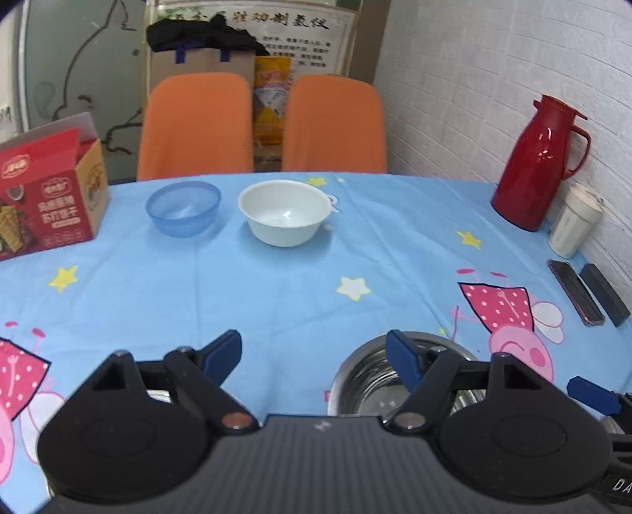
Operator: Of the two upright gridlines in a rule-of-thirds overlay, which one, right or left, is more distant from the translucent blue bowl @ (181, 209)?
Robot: right
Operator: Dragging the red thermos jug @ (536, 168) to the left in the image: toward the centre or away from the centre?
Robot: toward the centre
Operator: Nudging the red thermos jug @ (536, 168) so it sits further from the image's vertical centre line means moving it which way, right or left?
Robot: right
